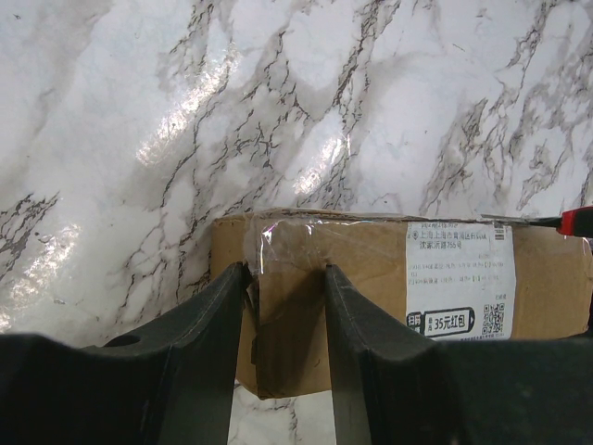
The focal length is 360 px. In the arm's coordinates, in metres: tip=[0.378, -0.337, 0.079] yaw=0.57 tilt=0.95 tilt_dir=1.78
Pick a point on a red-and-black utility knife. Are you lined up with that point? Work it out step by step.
Red-and-black utility knife: at (575, 222)
Going straight down, the gripper lands at: (283, 272)
Offset right in the image ~ 0.139 m
Offset up in the image ~ 0.020 m
Image right, in the arm's axes = (cos(yaw), sin(yaw)) = (cos(0.57), sin(0.57)) = (0.842, 0.540)
Image up, in the arm's axes = (-sin(yaw), cos(yaw)) = (-0.540, 0.842)
Move = offset right * image right + offset up * image up = 0.139 * (0.842, 0.540) + 0.020 * (-0.540, 0.842) = (0.106, 0.092) m
Target = tip + move = (0.378, -0.337) + (0.106, 0.092) = (0.484, -0.245) m
Distance to move = sqrt(0.106**2 + 0.092**2) = 0.140 m
Lined up (within 0.02 m)? 0.140 >= 0.02, so no
